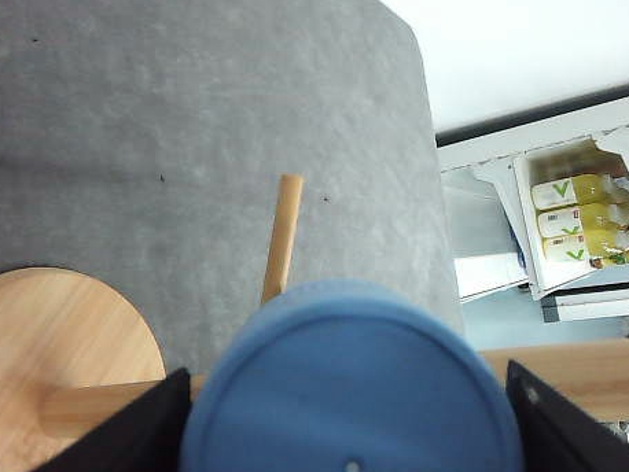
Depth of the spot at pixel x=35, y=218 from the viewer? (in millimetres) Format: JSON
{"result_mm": 354}

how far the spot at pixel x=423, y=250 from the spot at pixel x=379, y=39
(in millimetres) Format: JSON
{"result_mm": 293}

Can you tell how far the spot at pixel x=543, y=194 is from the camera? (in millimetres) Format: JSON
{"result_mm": 1684}

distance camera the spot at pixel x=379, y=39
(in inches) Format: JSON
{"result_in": 33}

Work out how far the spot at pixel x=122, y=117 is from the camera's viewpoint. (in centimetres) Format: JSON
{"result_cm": 42}

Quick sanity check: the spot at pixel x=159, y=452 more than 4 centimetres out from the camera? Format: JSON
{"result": true}

